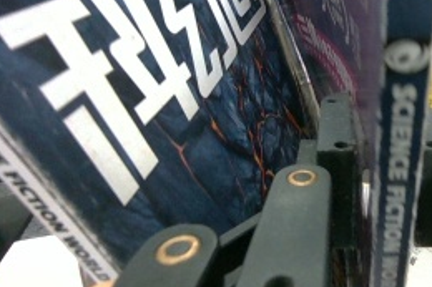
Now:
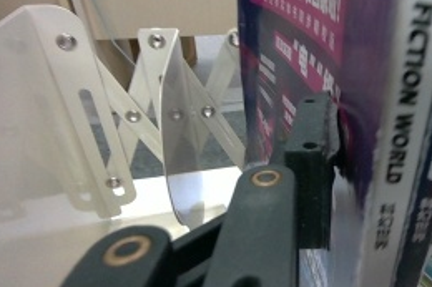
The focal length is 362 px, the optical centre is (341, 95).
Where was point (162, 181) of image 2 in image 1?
hidden
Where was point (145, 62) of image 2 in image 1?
hidden
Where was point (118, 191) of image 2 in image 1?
hidden
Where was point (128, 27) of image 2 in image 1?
hidden
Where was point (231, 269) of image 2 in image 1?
on the gripper
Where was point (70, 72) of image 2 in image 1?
hidden
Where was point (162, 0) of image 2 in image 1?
hidden
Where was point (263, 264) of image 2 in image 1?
on the gripper
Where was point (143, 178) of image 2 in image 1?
hidden
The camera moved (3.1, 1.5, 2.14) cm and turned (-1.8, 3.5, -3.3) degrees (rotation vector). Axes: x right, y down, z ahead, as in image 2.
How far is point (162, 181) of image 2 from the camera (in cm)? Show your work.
Same point in image 1: hidden, so can't triangulate
Depth by eye ≈ 31.5 cm
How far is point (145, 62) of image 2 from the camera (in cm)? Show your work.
Same point in image 1: hidden, so can't triangulate
Depth by eye ≈ 22.7 cm
